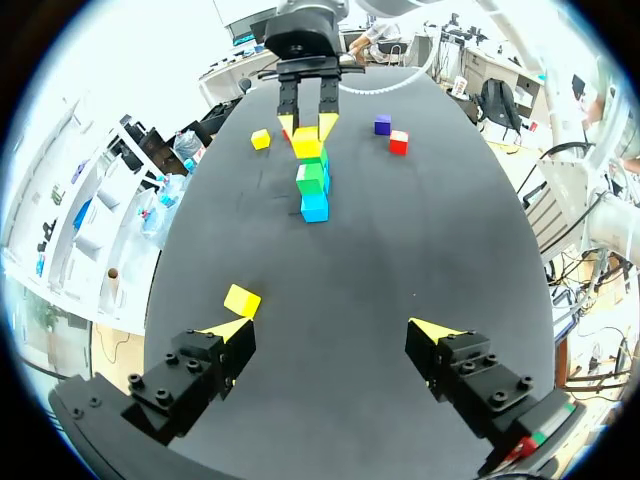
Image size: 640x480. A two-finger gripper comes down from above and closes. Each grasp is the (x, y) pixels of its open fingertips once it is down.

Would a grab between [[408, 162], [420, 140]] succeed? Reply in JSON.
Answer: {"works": false, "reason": "slips"}

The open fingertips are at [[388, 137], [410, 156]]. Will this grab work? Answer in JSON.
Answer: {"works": true}

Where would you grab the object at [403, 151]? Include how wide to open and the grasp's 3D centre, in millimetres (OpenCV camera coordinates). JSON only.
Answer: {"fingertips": [[384, 144], [412, 149]], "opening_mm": 51, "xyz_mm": [121, -171, 326]}

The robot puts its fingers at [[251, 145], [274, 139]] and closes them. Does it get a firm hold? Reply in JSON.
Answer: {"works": true}

